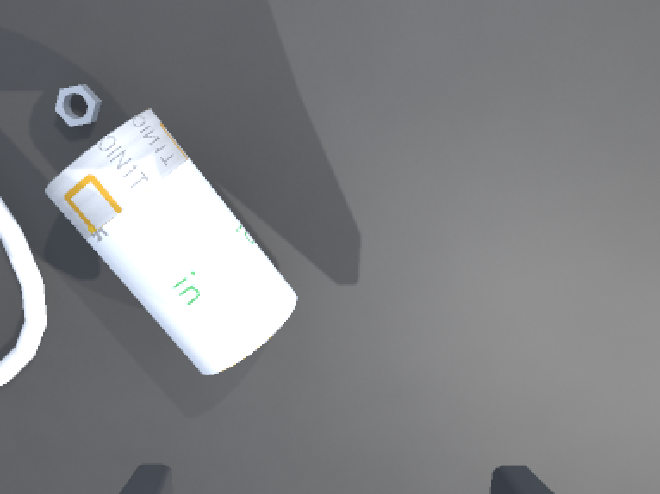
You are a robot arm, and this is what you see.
- forward distance from fingertips along the gripper's pointing direction to the battery: 1.4 inches
- alignment offset from the gripper's centerline to the battery: Left by 1.4 inches, up by 1.7 inches
- lateral and vertical gripper move to the nut: Left by 2.6 inches, up by 2.8 inches
- gripper-frame offset to point 517,191: Right by 2.2 inches, up by 2.0 inches, forward by 2.5 inches
